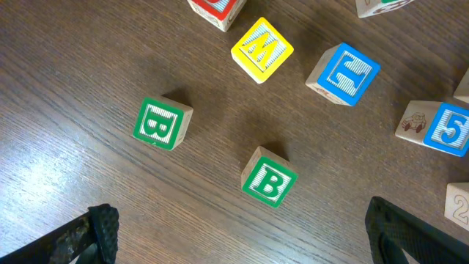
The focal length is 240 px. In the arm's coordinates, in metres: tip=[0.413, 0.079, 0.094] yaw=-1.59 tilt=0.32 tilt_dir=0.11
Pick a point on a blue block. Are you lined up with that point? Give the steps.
Blue block: at (447, 138)
Going straight down, the gripper lands at: (238, 156)
Offset right in the picture: about 0.139 m
Offset up in the picture: about 0.023 m
Picture right, in the arm's axes = (cos(yaw), sin(yaw)) = (cos(-1.59), sin(-1.59)) = (-0.019, -1.000)
Picture up, in the arm's axes = (-sin(yaw), cos(yaw)) = (1.000, -0.019)
Move = offset right * picture right + offset up * picture up = 0.139 * (-0.019, -1.000) + 0.023 * (1.000, -0.019) = (0.020, -0.139) m
Goal = tip + move = (0.413, 0.079) + (0.020, -0.139) = (0.433, -0.060) m
Distance to move = sqrt(0.020^2 + (-0.139)^2) = 0.140 m
Lined up (within 0.02 m)? 0.140 >= 0.02, so no
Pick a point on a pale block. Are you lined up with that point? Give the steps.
Pale block: at (456, 205)
Going straight down, the gripper lands at: (238, 156)
Offset right in the picture: about 0.172 m
Offset up in the picture: about -0.034 m
Picture right, in the arm's axes = (cos(yaw), sin(yaw)) = (cos(-1.59), sin(-1.59)) = (-0.019, -1.000)
Picture up, in the arm's axes = (-sin(yaw), cos(yaw)) = (1.000, -0.019)
Move = offset right * picture right + offset up * picture up = 0.172 * (-0.019, -1.000) + (-0.034) * (1.000, -0.019) = (-0.037, -0.171) m
Goal = tip + move = (0.413, 0.079) + (-0.037, -0.171) = (0.376, -0.092) m
Distance to move = sqrt((-0.037)^2 + (-0.171)^2) = 0.175 m
Lined up (within 0.02 m)? 0.175 >= 0.02, so no
